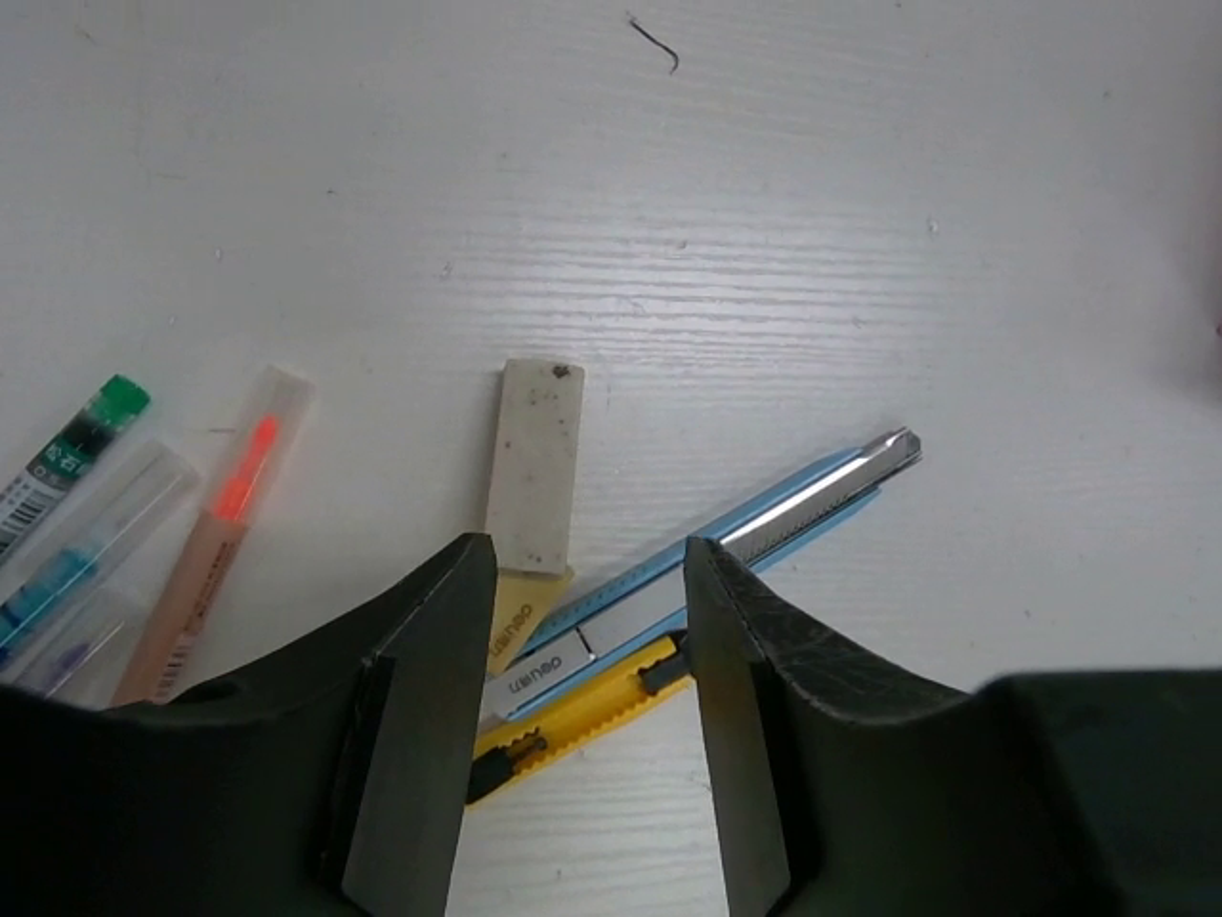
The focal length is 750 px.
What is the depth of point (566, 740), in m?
0.199
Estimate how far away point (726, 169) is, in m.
0.210
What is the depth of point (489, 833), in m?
0.199
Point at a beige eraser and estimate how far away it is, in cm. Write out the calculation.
Position in the image: (541, 392)
Edge pixels: (523, 571), (543, 362)
Size in pixels = √((543 − 523)² + (571 − 362)²) = 210 px
Real size ≈ 5.3 cm
Distance from the camera = focal length × real size / size in pixels = 750 × 5.3 / 210 = 18.9 cm
